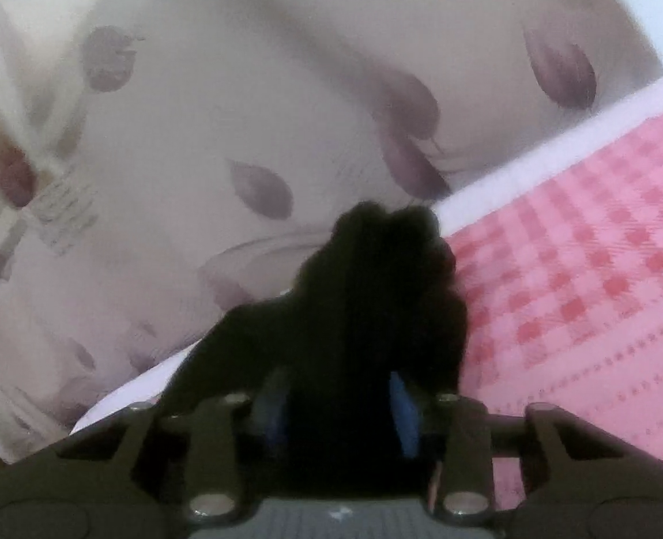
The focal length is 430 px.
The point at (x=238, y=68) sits 0.374 meters from the camera.
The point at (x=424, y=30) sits 0.301 meters from the camera.
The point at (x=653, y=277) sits 0.164 meters from the camera.
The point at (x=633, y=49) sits 0.289 meters from the camera.
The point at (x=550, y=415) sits 0.076 meters from the camera.
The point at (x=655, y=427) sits 0.116 meters from the camera.
